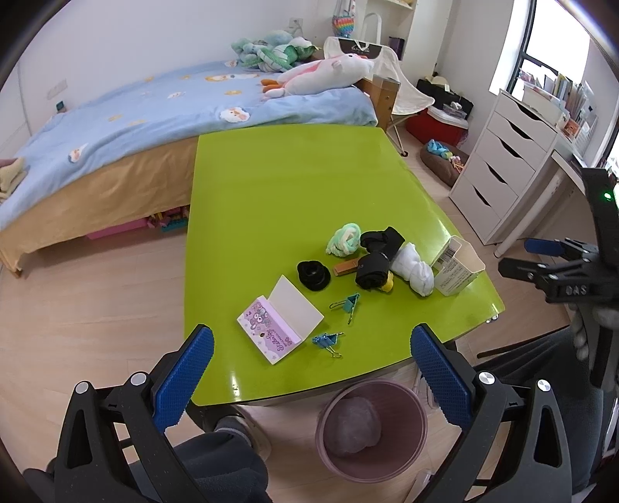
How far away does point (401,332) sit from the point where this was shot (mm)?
264

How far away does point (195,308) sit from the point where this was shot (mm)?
264

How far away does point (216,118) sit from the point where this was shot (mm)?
502

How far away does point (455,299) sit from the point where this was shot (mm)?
299

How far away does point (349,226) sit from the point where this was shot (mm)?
301

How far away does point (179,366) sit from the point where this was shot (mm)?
74

